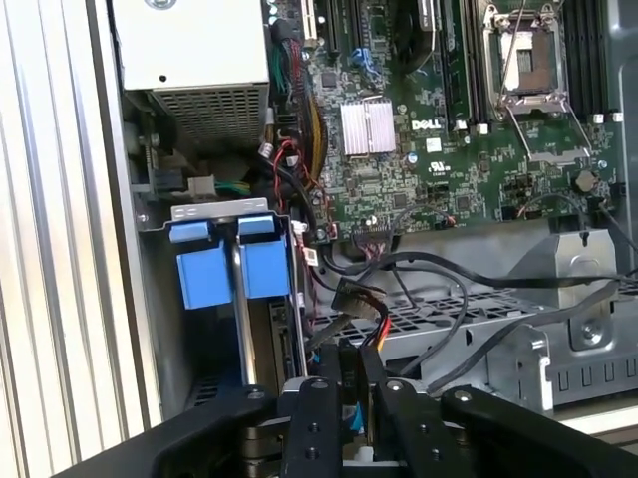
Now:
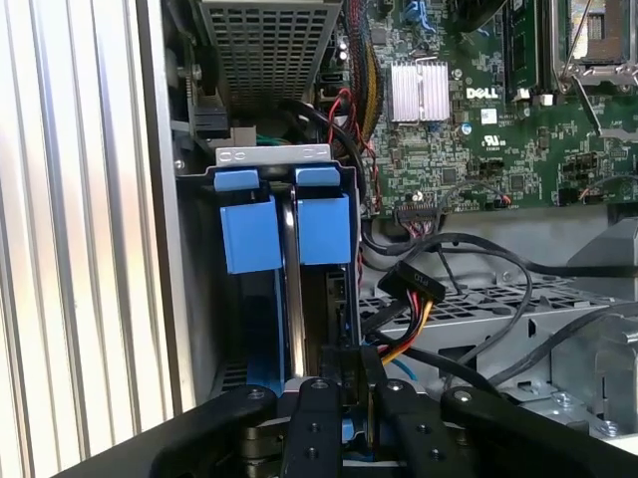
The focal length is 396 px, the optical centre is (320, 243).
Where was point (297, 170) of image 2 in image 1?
[239, 221]
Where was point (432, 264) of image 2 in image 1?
[389, 280]
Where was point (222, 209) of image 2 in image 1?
[178, 257]
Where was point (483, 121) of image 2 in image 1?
[429, 150]
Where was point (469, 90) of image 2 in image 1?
[414, 122]
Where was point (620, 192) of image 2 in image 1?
[557, 207]
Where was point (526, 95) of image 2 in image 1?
[463, 126]
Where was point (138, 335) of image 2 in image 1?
[123, 358]
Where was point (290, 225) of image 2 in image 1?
[238, 264]
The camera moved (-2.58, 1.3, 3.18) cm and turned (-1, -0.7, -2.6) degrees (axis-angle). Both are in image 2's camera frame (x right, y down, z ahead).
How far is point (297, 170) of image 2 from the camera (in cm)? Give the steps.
In image 1: (239, 221)
Lens distortion: small
With the camera's turn undone = (239, 221) rotated by (1, 0.7, 2.6) degrees = (245, 211)
Parallax in x = 245 - 297 = -52 px
Pixels from centre = 245 - 320 = -75 px
Depth = (focal length · move right - pixels from centre · move ahead) / parallax = (396 · (-2.58) - (-75) · 3.18) / (-52) = (-1021.68 - (-238.5)) / (-52) = -783.18 / (-52) = 15.1 cm
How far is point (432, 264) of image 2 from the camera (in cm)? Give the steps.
In image 1: (389, 280)
Lens distortion: small
With the camera's turn undone = (389, 280) rotated by (1, 0.7, 2.6) degrees = (392, 276)
Parallax in x = 392 - 432 = -40 px
Pixels from centre = 392 - 320 = 72 px
Depth = (focal length · move right - pixels from centre · move ahead) / parallax = (396 · (-2.58) - 72 · 3.18) / (-40) = (-1021.68 - 228.96) / (-40) = -1250.64 / (-40) = 31.3 cm
